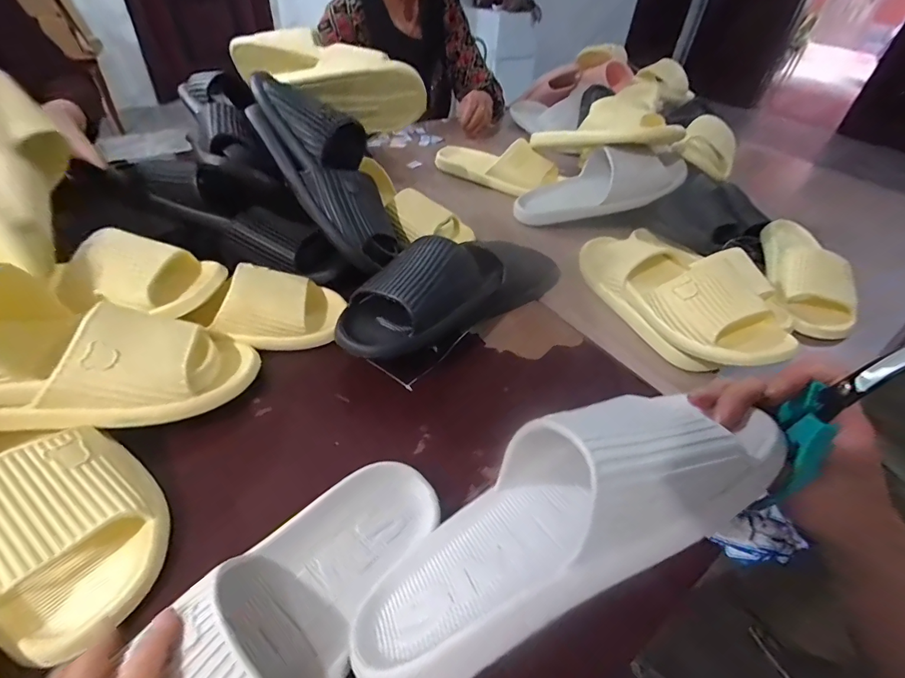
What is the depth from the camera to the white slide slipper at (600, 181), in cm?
69.1
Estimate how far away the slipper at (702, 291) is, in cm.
52.9
